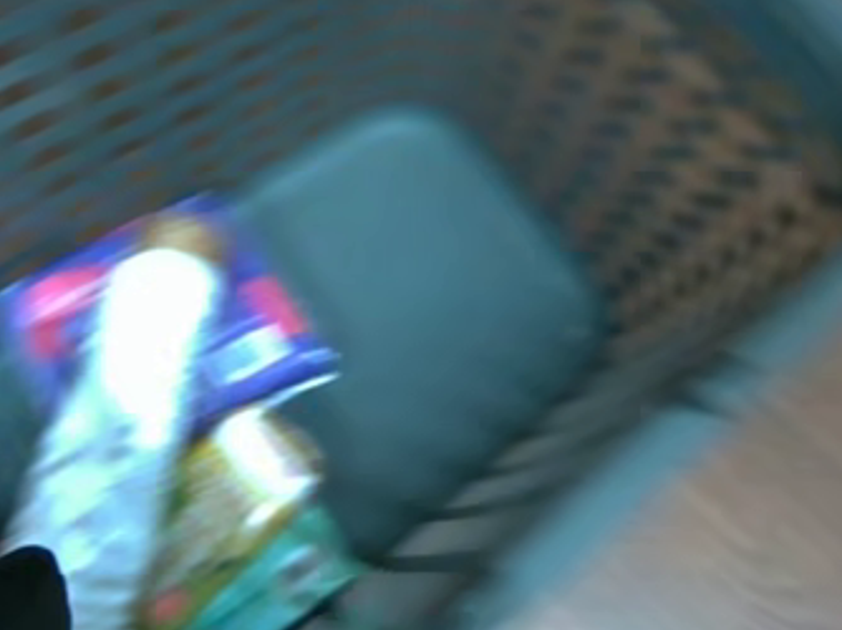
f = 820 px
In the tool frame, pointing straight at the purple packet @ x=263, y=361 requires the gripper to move down.
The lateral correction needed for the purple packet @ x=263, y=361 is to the left.
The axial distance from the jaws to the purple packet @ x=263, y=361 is 299 mm.
